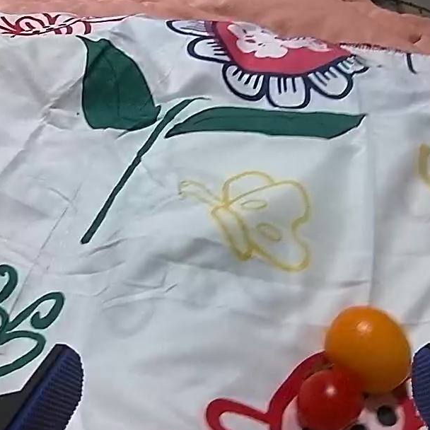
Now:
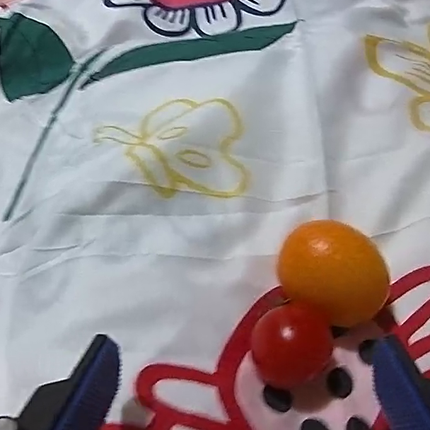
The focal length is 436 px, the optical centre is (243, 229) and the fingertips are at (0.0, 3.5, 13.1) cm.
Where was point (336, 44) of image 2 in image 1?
[396, 149]
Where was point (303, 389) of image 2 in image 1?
out of view
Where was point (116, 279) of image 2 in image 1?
[193, 323]
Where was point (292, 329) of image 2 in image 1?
[334, 388]
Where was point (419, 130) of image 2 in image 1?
out of view
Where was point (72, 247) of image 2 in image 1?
[157, 287]
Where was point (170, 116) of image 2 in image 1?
[250, 187]
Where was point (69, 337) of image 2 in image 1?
[149, 365]
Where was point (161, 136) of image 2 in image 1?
[243, 206]
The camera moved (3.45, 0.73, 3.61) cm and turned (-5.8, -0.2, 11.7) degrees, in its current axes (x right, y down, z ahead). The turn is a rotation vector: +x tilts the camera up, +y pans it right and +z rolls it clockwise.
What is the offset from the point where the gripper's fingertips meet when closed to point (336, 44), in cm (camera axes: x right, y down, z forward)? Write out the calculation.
In image 1: (396, 149)
Lens distortion: large, but it mostly cancels out here
Corrected for the turn = (396, 149) rotated by (5.8, 0.2, -11.7) degrees = (377, 72)
Shift in x = 377 − 336 = 41 px
Pixels from centre = 377 − 243 = 134 px
Depth = (focal length × move right − pixels from centre × move ahead) / shift = (436 × 3.45 − 134 × 3.61) / 41 = (1504.2 − 483.74) / 41 = 1020.46 / 41 = 24.9 cm
Right of the camera ≈ 5.8 cm
Down from the camera ≈ -11.5 cm
Offset = (right, down, depth) − fingertips = (5.8, -11.5, 24.9) − (0.0, 3.5, 13.1) = (5.8, -15.0, 11.8) cm
Is that point where the fingertips would close? no
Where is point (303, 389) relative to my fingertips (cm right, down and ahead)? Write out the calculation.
In image 1: out of view, so can't triangulate
Estimated depth ≈ 15.0 cm
Right of the camera ≈ 2.2 cm
Down from the camera ≈ 5.8 cm
Offset = (right, down, depth) − fingertips = (2.2, 5.8, 15.0) − (0.0, 3.5, 13.1) = (2.2, 2.3, 1.9) cm
Is that point where the fingertips would close? no
